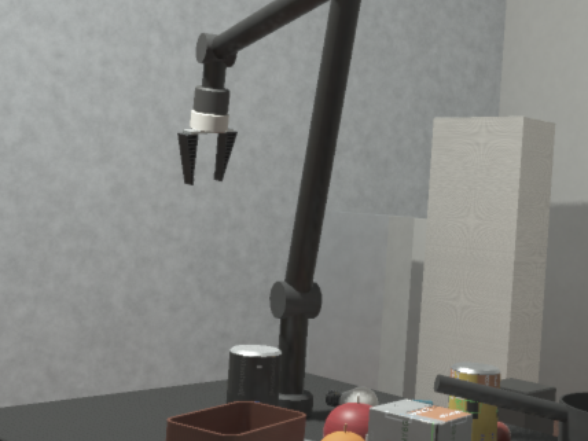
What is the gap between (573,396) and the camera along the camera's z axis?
3.943 ft

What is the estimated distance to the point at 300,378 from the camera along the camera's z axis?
4.509 feet

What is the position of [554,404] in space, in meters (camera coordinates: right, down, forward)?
(0.322, 0.228, 1.121)

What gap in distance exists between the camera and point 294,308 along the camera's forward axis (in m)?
1.36

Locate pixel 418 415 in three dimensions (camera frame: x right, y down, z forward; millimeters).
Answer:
(118, 185, 865)

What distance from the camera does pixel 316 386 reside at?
161.3cm

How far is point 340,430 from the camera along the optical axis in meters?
1.11

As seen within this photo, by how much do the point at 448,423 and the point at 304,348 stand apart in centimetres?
54.1

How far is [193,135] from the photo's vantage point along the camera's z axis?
5.504ft

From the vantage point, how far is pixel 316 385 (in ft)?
5.33

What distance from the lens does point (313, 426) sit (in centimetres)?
133.0

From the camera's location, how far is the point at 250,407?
1221mm

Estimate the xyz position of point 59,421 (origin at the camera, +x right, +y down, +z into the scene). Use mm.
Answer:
(-323, 277, 1280)
